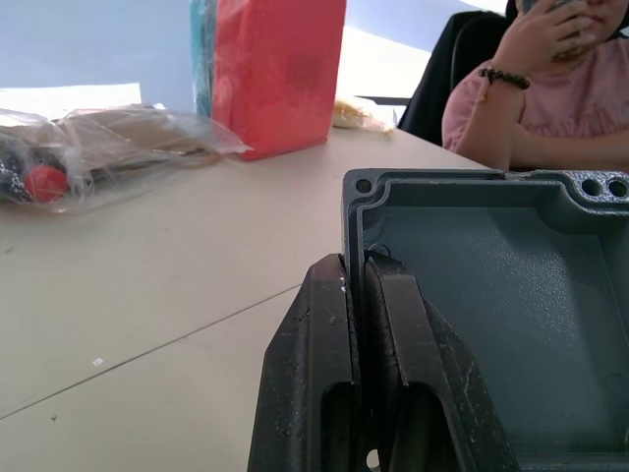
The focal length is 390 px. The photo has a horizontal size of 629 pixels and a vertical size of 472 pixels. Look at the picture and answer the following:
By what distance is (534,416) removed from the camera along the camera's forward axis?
3.60 inches

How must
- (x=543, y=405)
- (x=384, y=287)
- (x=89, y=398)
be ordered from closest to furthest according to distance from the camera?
(x=384, y=287)
(x=543, y=405)
(x=89, y=398)

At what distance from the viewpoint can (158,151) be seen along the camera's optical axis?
1.523ft

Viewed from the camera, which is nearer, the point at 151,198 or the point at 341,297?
the point at 341,297

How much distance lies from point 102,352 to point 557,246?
0.245 metres

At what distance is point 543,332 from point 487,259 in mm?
23

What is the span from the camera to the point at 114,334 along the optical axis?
0.248 meters

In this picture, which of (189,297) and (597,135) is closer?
(189,297)

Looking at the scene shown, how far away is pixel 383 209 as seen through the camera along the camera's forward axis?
107 mm

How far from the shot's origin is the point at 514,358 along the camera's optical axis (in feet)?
0.320

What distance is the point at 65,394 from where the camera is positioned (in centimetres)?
20.9

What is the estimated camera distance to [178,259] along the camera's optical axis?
1.053ft

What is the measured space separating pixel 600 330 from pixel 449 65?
0.966 m

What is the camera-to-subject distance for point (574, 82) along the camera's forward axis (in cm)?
77.4

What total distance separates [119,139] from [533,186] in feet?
1.441

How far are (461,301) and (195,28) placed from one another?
49.2 centimetres

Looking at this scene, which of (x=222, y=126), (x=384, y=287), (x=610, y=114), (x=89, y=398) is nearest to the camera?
(x=384, y=287)

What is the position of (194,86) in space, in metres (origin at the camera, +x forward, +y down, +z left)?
(0.508, -0.194, 0.158)

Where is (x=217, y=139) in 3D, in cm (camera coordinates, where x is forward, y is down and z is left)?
(50.3, -12.3, 12.5)

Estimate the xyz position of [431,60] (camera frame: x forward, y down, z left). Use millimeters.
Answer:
(953, -428, -290)

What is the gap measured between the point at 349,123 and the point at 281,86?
0.205 m

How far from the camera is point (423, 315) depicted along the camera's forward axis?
66 mm

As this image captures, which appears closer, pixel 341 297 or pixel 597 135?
pixel 341 297
